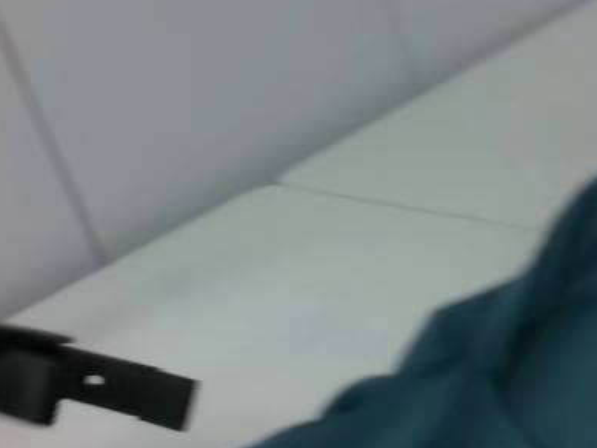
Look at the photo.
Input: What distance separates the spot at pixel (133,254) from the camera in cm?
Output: 85 cm
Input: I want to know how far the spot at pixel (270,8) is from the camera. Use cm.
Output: 93 cm
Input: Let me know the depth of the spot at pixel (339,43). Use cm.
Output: 97 cm
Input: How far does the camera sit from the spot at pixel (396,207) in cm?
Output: 74 cm
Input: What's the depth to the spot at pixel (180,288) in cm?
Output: 74 cm
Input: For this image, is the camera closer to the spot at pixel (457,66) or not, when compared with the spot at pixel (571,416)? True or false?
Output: false
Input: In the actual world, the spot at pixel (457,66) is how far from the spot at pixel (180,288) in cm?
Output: 48 cm
